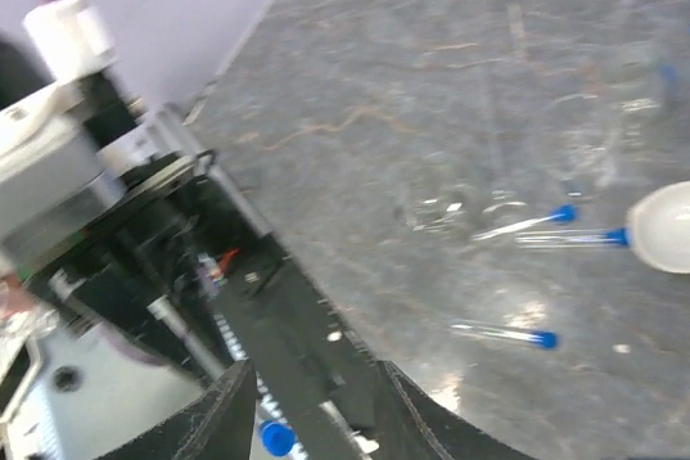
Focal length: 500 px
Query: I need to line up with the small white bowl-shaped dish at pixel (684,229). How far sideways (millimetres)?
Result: Looks like 254 mm to the right.
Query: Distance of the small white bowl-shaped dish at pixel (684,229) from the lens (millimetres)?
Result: It's 343 mm away.
